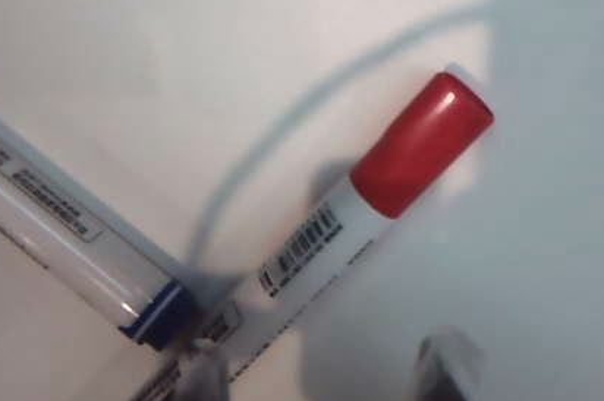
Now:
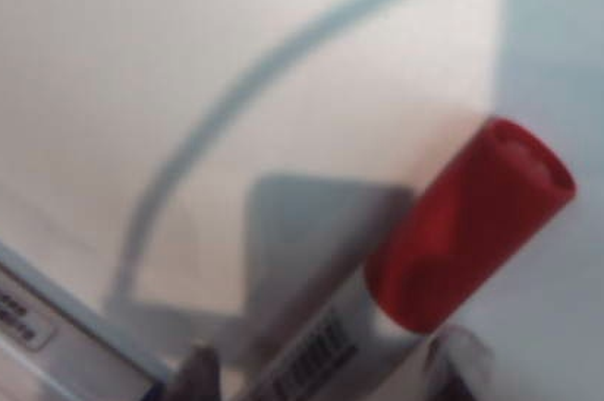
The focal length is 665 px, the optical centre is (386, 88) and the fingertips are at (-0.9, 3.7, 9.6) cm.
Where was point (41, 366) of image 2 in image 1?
[88, 254]
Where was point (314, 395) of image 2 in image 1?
[308, 263]
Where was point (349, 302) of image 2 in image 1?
[339, 196]
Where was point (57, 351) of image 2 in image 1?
[102, 245]
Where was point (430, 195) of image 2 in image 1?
[398, 122]
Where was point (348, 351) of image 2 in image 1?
[335, 230]
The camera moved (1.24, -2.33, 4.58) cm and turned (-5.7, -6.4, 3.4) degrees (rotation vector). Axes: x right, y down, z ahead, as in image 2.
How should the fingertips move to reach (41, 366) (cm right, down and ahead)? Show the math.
In image 1: (88, 254)
Lens distortion: small
Without the rotation = (88, 254) rotated by (5.7, 6.4, -3.4) degrees = (186, 194)
Disparity in y = 194 - 366 = -172 px
Pixels from centre = 194 - 88 = 106 px
Depth = (focal length · move down - pixels from centre · move ahead) / disparity = (665 · (-2.33) - 106 · 4.58) / (-172) = (-1549.45 - 485.48) / (-172) = -2034.93 / (-172) = 11.8 cm
Right of the camera = (x - centre x) · depth / focal length = (41 - 386) · 11.8 / 665 = -6.1 cm
Down from the camera = (y - centre y) · depth / focal length = (366 - 88) · 11.8 / 665 = 4.9 cm
Offset = (right, down, depth) - fingertips = (-6.1, 4.9, 11.8) - (-0.9, 3.7, 9.6) = (-5.2, 1.2, 2.2) cm
Between the fingers? no
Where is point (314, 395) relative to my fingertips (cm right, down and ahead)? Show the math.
In image 1: (308, 263)
Lens distortion: small
Without the rotation = (308, 263) rotated by (5.7, 6.4, -3.4) degrees = (392, 195)
Disparity in y = 195 - 395 = -200 px
Pixels from centre = 195 - 88 = 107 px
Depth = (focal length · move down - pixels from centre · move ahead) / disparity = (665 · (-2.33) - 107 · 4.58) / (-200) = (-1549.45 - 490.06) / (-200) = -2039.51 / (-200) = 10.2 cm
Right of the camera = (x - centre x) · depth / focal length = (314 - 386) · 10.2 / 665 = -1.1 cm
Down from the camera = (y - centre y) · depth / focal length = (395 - 88) · 10.2 / 665 = 4.7 cm
Offset = (right, down, depth) - fingertips = (-1.1, 4.7, 10.2) - (-0.9, 3.7, 9.6) = (-0.2, 1.0, 0.6) cm
Between the fingers? maybe
